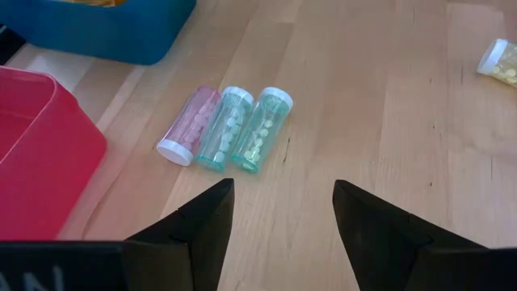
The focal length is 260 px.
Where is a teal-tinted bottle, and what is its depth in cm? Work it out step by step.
Pixel: (273, 106)
Edges: (242, 168), (281, 91)
Size in pixels = √((281 - 242)² + (168 - 91)²) = 86 px
True size ≈ 6.5 cm
Distance = focal length · true size / size in pixels = 260 · 6.5 / 86 = 19.7 cm
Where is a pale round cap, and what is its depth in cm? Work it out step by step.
Pixel: (173, 150)
Edges: (158, 144), (192, 160)
Size in pixels = √((192 - 158)² + (160 - 144)²) = 38 px
True size ≈ 2.7 cm
Distance = focal length · true size / size in pixels = 260 · 2.7 / 38 = 18.5 cm
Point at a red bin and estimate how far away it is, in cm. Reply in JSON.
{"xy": [52, 141], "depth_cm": 16.4}
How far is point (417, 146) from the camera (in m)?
0.196
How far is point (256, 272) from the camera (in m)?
0.167
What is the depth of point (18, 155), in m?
0.146
